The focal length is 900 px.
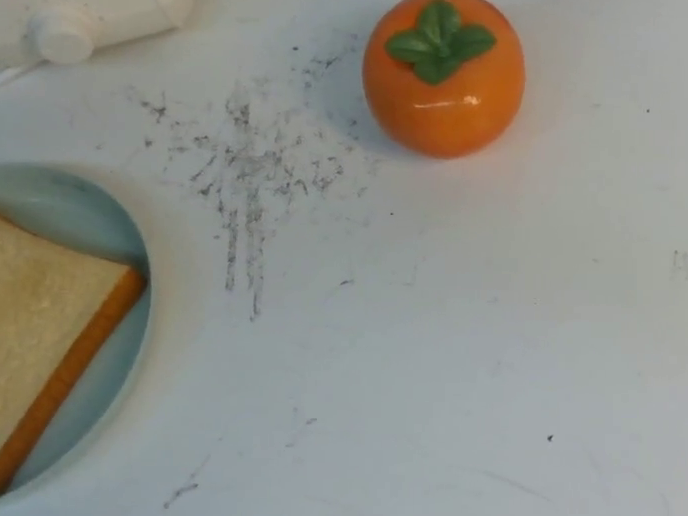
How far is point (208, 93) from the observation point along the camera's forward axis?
1.743 ft

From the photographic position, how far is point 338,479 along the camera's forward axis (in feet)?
1.33

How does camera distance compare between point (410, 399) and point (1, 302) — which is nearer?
point (410, 399)

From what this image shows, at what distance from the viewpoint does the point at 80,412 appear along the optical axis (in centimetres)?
44.8

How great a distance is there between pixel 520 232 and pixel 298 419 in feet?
0.46

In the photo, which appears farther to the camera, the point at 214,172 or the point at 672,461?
the point at 214,172

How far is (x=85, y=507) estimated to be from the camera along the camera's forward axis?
1.402ft

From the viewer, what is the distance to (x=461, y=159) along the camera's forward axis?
0.47 m

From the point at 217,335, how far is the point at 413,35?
174 mm

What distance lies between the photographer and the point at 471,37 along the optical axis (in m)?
0.43

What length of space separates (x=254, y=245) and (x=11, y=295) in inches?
4.51

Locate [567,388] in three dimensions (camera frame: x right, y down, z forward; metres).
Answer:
(0.100, 0.059, 0.398)

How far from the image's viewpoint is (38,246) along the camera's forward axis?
0.47m

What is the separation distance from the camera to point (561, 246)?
1.419 feet

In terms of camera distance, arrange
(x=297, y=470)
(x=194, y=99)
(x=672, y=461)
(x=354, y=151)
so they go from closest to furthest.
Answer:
(x=672, y=461) < (x=297, y=470) < (x=354, y=151) < (x=194, y=99)

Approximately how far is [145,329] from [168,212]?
0.07 m

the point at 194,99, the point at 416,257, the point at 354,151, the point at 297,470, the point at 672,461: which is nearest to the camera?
the point at 672,461

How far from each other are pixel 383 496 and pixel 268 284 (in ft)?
0.41

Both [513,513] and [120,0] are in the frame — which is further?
[120,0]

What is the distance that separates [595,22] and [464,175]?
4.84 inches

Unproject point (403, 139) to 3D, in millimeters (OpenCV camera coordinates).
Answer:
(29, -59, 449)

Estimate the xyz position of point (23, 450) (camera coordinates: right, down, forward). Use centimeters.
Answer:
(-14.3, 8.7, 44.0)

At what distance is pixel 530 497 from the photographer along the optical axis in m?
0.38
